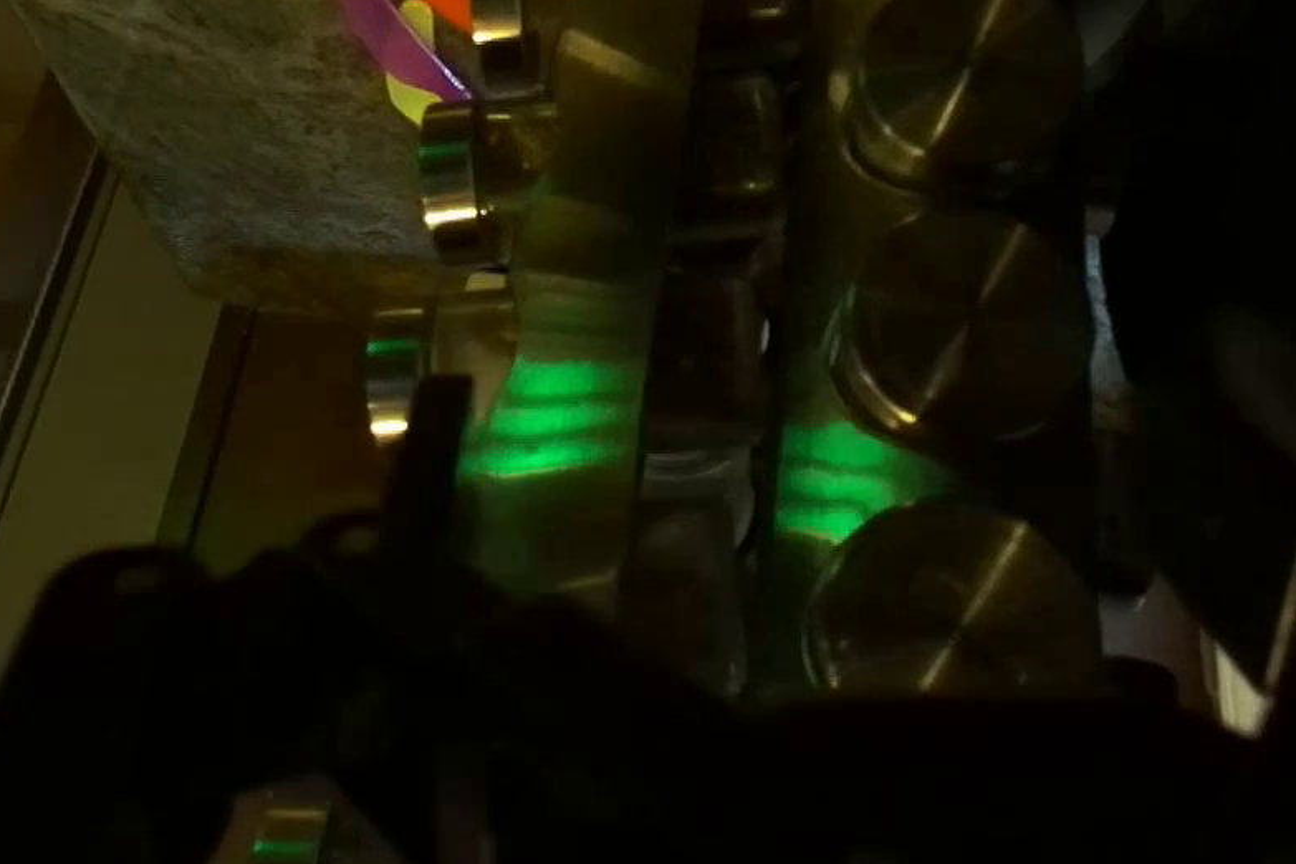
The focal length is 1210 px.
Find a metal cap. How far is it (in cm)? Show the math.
Pixel: (965, 86)
Opposite edges: (853, 76), (1081, 76)
Size in the image = 1081 − 853 = 228 px
True size ≈ 4.6 cm
Distance from the camera = focal length × true size / size in the image = 1210 × 4.6 / 228 = 24.4 cm
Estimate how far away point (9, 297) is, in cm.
80.3
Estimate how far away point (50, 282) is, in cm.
80.2
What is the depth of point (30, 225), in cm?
82.7
